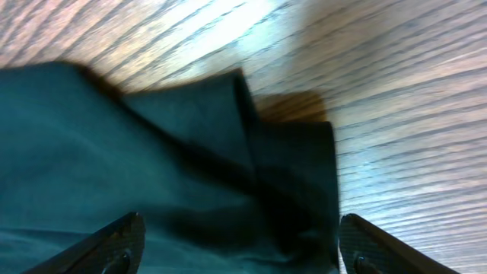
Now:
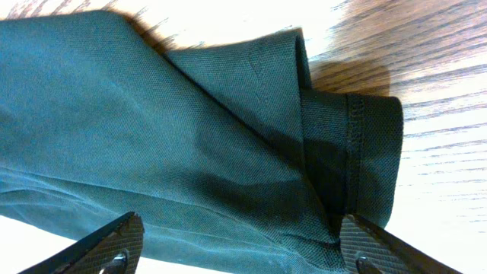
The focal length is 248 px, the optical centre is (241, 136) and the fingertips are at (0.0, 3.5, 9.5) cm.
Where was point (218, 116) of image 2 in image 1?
[174, 154]
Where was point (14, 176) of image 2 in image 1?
out of view
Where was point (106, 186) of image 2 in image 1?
[71, 230]
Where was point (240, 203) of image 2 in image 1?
[201, 232]
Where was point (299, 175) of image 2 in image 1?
[254, 199]
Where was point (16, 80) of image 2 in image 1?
out of view
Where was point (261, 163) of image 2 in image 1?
[218, 191]
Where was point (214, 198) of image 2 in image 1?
[178, 230]
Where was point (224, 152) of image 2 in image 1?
[183, 186]
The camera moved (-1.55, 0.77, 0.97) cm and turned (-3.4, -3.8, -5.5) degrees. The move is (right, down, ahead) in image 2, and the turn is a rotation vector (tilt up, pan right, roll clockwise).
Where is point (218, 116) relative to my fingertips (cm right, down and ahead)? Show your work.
Same point in image 1: (174, 154)
Lens distortion: small
Corrected for the turn = (174, 154) rotated by (3.4, 3.8, 5.5) degrees = (191, 133)
Shift in x = 191 - 218 = -27 px
Pixels from centre = 191 - 241 = -50 px
Depth = (focal length · move right - pixels from centre · move ahead) / shift = (248 · (-1.55) - (-50) · 0.97) / (-27) = (-384.4 - (-48.5)) / (-27) = -335.9 / (-27) = 12.4 cm
Right of the camera = (x - centre x) · depth / focal length = (218 - 241) · 12.4 / 248 = -1.1 cm
Down from the camera = (y - centre y) · depth / focal length = (116 - 136) · 12.4 / 248 = -1.0 cm
From the fingertips = (right, down, depth) - fingertips = (-1.1, -1.0, 12.4) - (0.0, 3.5, 9.5) = (-1.1, -4.5, 2.9) cm
Would closing now pinch that exact spot? no
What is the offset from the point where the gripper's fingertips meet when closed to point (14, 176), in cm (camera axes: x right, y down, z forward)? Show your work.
Same point in image 1: out of view, so can't triangulate
Depth ≈ 21.3 cm
Right of the camera ≈ -19.7 cm
Down from the camera ≈ 3.5 cm
From the fingertips = (right, down, depth) - fingertips = (-19.7, 3.5, 21.3) - (0.0, 3.5, 9.5) = (-19.7, 0.0, 11.8) cm
Would closing now pinch that exact spot? no
